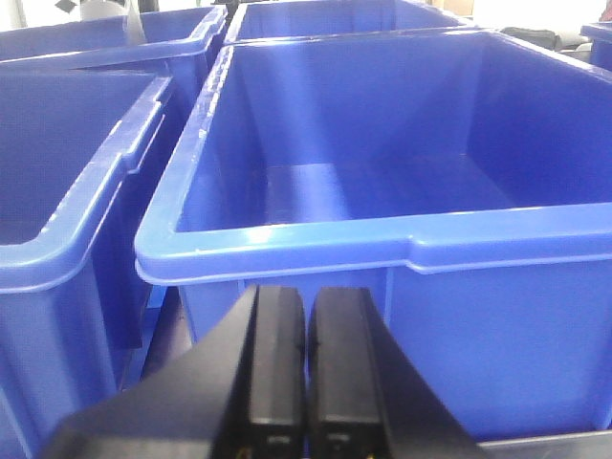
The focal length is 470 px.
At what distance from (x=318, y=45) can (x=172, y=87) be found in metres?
0.212

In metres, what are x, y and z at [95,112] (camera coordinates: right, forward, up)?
(-0.212, 0.503, 0.103)

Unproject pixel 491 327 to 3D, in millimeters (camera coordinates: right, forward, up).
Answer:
(98, 238, -59)

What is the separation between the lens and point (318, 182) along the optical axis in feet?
2.034

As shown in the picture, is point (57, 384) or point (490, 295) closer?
point (490, 295)

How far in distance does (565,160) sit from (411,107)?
235 millimetres

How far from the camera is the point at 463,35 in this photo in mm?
600

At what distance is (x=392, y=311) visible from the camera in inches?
9.02

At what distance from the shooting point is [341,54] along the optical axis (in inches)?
23.83

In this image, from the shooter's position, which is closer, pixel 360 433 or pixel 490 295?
pixel 360 433

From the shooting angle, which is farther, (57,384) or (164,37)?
(164,37)

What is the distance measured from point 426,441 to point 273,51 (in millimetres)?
586

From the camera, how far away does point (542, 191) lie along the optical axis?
0.484 meters

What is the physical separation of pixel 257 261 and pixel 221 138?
0.205 m

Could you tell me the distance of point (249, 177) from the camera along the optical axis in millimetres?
552

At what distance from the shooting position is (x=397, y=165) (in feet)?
2.128

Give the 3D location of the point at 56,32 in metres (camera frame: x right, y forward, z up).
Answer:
(-0.397, 0.792, 0.294)

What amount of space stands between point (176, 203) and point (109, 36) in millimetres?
674

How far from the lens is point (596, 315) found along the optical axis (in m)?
0.236

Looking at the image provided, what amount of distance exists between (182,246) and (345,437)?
14.3 cm

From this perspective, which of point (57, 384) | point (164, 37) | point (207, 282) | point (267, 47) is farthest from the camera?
point (164, 37)

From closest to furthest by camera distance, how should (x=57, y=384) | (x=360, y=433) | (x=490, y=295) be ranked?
(x=360, y=433)
(x=490, y=295)
(x=57, y=384)

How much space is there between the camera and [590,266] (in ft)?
0.711
